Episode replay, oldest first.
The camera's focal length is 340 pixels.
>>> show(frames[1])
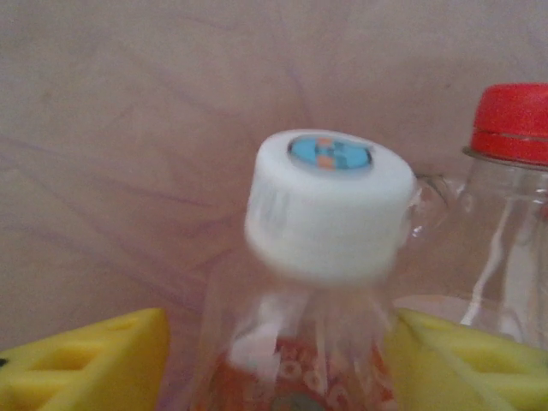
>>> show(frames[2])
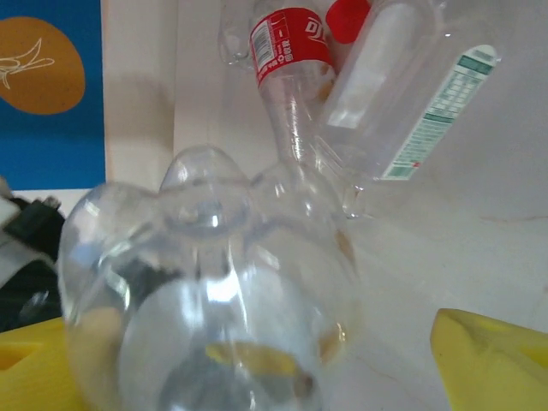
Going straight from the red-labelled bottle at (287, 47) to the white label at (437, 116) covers 12.5 cm.
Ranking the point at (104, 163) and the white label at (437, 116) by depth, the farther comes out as the point at (104, 163).
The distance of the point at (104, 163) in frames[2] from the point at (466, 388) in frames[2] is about 73.8 cm.
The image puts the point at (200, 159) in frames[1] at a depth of 12.4 cm.
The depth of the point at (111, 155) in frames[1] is 10.3 cm.
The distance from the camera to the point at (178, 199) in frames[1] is 12.8 cm.
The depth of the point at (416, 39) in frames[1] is 11.7 cm.
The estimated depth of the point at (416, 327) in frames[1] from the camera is 7.8 cm.
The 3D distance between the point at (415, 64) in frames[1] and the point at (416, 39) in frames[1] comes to 1.0 cm.
